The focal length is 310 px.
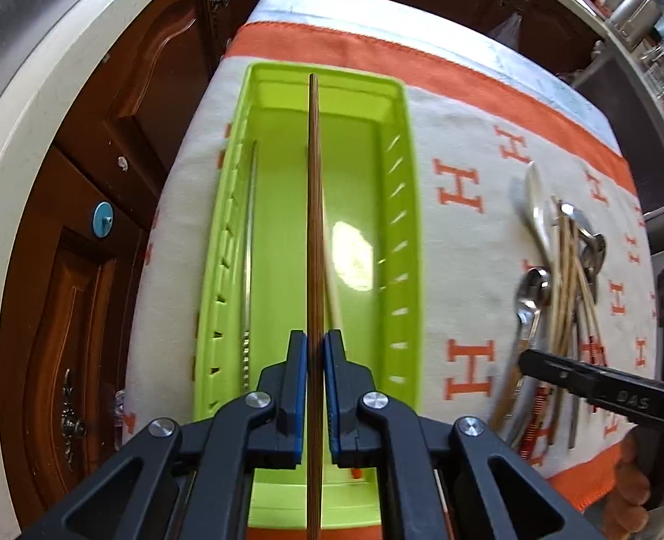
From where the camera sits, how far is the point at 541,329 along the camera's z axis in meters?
0.230

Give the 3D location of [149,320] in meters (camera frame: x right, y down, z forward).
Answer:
(-0.121, 0.035, 0.179)

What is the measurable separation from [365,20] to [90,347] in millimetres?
500

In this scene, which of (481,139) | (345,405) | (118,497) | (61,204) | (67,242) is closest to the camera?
(118,497)

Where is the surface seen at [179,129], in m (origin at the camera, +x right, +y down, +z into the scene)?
(-0.232, -0.217, 0.399)

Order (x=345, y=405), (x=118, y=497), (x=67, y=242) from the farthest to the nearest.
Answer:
(x=67, y=242)
(x=345, y=405)
(x=118, y=497)

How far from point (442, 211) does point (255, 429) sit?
0.215m

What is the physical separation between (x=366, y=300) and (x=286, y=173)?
107mm

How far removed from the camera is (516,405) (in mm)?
211

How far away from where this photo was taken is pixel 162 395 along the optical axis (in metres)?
0.169

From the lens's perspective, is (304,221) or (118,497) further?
(304,221)

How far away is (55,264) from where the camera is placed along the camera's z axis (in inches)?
7.35

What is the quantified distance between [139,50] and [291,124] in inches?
8.45

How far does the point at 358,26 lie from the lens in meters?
0.284

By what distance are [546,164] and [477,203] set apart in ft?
0.472

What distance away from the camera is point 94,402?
246 millimetres

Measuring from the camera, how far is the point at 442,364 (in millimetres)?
207

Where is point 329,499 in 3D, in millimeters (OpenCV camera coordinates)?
(1, 145, 157)

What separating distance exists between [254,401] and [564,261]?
0.291 meters

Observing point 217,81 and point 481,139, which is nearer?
point 217,81

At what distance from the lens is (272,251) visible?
7.94 inches

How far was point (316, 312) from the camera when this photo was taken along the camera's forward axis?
12.5 cm

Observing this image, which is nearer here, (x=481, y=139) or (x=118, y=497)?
(x=118, y=497)
